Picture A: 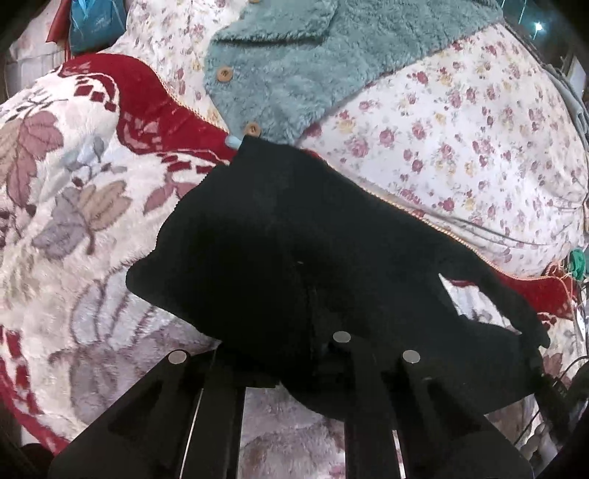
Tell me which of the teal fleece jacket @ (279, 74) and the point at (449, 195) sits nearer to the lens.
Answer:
teal fleece jacket @ (279, 74)
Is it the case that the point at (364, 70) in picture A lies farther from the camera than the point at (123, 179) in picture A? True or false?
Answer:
True
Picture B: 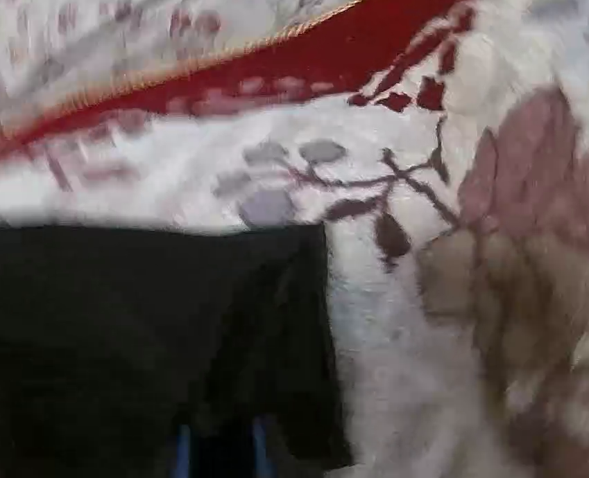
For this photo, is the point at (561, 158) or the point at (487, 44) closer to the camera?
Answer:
point at (561, 158)
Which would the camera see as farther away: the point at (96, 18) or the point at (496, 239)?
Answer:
point at (96, 18)
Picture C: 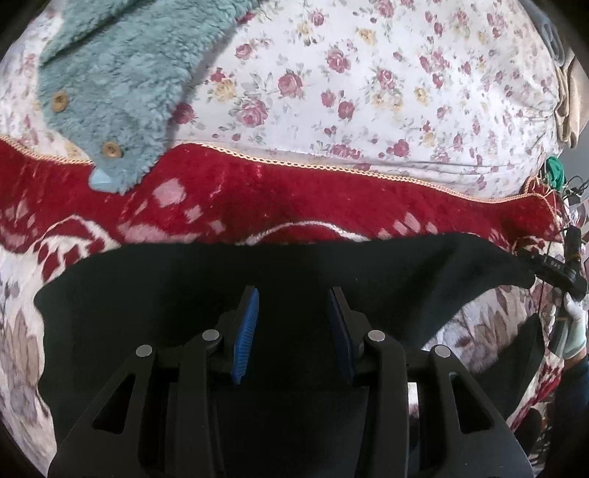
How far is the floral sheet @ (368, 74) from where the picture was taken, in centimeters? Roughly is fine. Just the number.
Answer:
20
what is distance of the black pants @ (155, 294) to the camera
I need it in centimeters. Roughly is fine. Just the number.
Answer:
13
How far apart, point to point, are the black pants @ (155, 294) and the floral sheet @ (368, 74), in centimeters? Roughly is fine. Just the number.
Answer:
30
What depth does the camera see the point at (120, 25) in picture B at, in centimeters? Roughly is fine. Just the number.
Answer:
36
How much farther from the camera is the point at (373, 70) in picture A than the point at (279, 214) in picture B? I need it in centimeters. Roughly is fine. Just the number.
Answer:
7
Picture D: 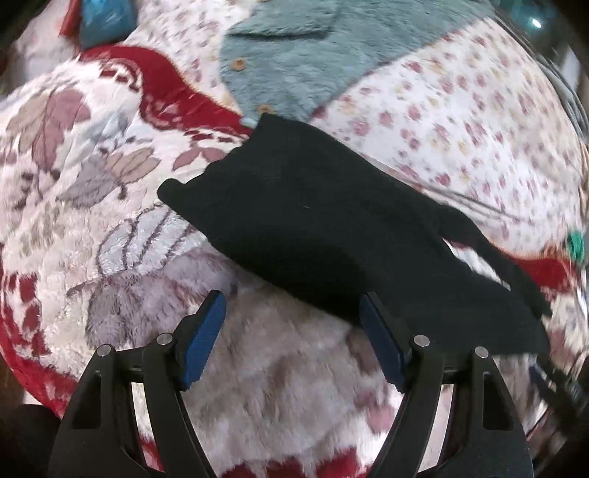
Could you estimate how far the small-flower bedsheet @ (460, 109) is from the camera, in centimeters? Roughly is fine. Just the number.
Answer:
31
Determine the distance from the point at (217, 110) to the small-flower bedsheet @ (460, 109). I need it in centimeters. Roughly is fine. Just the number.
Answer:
48
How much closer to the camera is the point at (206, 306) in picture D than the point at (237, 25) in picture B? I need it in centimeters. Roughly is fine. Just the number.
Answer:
28
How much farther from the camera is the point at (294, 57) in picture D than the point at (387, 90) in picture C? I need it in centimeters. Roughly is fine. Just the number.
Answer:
9
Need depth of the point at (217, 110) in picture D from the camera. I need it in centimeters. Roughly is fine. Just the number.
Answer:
35
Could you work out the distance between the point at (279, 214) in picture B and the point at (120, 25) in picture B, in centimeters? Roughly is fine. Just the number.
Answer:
31
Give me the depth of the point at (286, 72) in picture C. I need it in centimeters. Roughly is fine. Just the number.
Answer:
19
